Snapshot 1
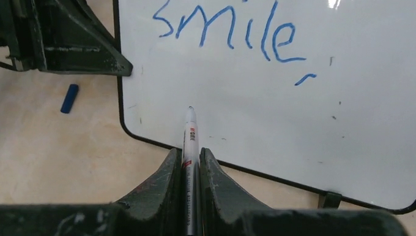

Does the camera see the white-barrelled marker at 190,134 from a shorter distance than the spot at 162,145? yes
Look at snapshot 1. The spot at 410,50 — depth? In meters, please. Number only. 0.180
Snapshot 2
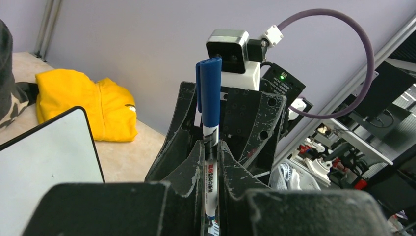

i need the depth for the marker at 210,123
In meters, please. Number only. 0.130
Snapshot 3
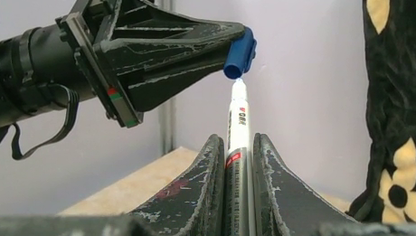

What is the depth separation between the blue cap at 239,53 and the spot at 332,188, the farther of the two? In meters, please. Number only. 0.627
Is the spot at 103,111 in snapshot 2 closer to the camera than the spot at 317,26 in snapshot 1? no
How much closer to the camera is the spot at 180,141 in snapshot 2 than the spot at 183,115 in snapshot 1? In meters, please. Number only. 0.056
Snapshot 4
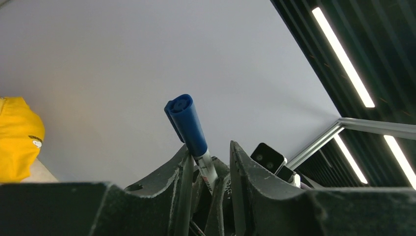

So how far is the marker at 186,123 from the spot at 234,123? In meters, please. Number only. 0.703
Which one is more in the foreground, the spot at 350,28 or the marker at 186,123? marker at 186,123
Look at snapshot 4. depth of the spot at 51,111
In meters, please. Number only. 0.687
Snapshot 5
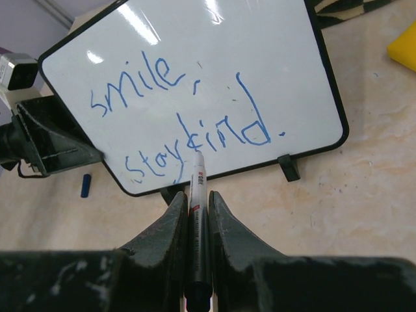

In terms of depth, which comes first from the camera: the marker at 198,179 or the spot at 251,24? marker at 198,179
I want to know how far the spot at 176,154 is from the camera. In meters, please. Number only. 0.339
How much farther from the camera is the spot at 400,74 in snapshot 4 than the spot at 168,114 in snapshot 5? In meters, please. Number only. 1.577
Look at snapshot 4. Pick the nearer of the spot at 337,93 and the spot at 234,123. spot at 234,123
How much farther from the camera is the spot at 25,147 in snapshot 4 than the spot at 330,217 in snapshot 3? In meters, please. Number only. 0.469
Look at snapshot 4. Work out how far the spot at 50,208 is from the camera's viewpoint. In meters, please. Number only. 0.033
